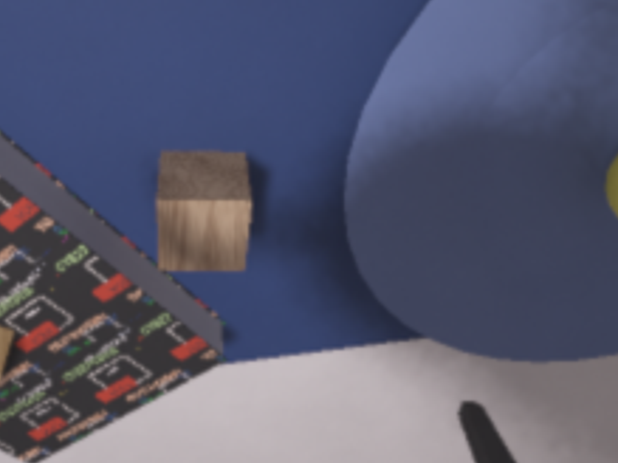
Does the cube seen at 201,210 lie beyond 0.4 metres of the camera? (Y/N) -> N
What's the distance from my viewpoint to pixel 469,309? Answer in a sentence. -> Pixel 469,309 appears at a camera distance of 0.340 metres.
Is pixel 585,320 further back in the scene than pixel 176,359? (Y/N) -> Y
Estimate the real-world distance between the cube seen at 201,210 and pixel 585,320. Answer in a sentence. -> From the cube seen at 201,210 to pixel 585,320 it is 0.225 metres.
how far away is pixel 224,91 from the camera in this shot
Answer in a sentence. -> Looking through the camera, pixel 224,91 is about 0.254 metres away.
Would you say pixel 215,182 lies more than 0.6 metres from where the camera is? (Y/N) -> N
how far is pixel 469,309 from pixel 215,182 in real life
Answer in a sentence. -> The segment joining pixel 215,182 and pixel 469,309 has a length of 0.160 metres.
